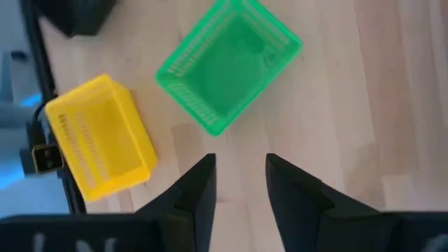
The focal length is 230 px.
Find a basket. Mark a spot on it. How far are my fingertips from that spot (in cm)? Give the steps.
Where the fingertips would meet: pixel (246, 163), depth ≈ 10.9 cm
Basket: pixel (227, 66), depth ≈ 32.9 cm
Ahead = object depth - fingertip depth = 32.9 - 10.9 = 22.0 cm
Right of the fingertips ≈ -0.6 cm
Down from the fingertips ≈ -10.3 cm
Total distance = sqrt(ahead^2 + right^2 + down^2) = sqrt(22.0^2 + (-0.6)^2 + (-10.3)^2) = 24.3 cm
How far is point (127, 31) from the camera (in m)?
0.356
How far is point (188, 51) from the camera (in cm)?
29.4
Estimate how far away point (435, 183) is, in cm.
29.2
